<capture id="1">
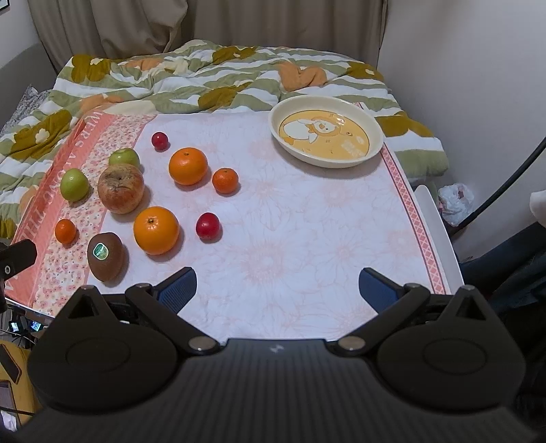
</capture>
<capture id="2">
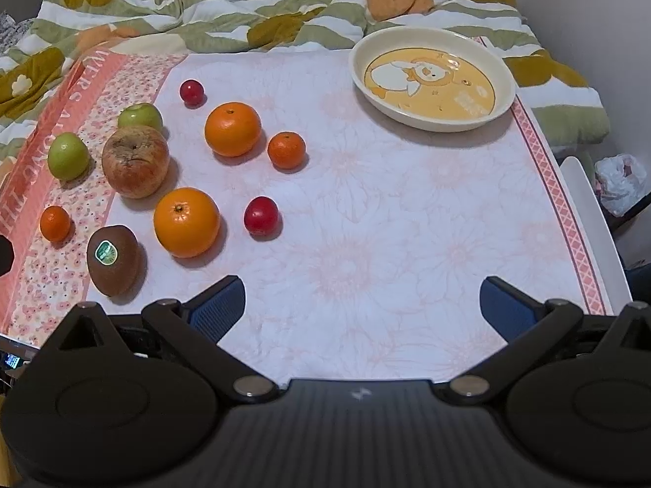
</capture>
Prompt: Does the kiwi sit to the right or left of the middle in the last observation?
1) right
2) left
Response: 2

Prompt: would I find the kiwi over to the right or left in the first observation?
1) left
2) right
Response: 1

